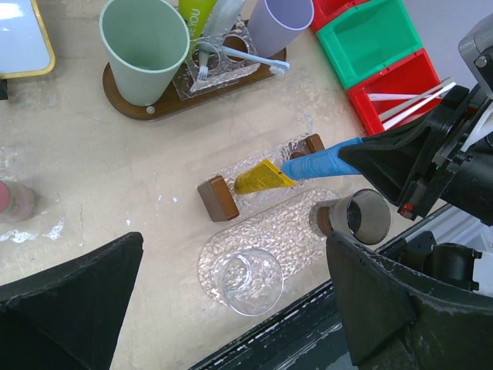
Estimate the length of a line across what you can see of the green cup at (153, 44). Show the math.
Actual span ≈ 8.5 cm
Edge pixels: (109, 58), (188, 34)
Span in pixels = √((188 − 109)² + (58 − 34)²) = 83 px
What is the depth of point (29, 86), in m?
0.39
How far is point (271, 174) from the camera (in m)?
0.34
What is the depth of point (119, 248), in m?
0.12
